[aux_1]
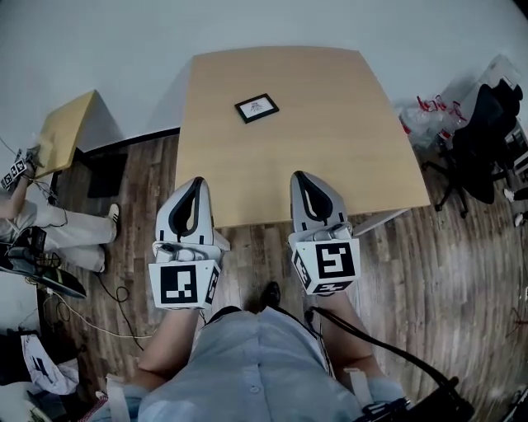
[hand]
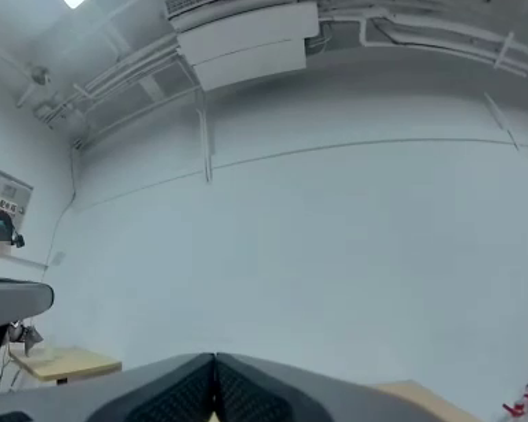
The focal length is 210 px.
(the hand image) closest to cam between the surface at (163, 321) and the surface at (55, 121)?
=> The surface at (163, 321)
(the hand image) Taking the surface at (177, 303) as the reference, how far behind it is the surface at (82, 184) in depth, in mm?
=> 639 millimeters
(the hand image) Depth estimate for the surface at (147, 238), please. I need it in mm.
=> 1154 millimeters
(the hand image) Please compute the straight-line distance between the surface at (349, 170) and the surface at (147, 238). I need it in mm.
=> 1241 millimeters
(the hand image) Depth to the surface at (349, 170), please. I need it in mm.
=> 1133 millimeters
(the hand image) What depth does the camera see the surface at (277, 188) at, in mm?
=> 1153 millimeters
